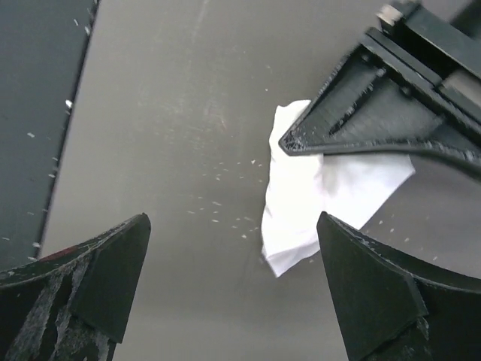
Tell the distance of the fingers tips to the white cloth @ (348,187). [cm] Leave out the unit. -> 11
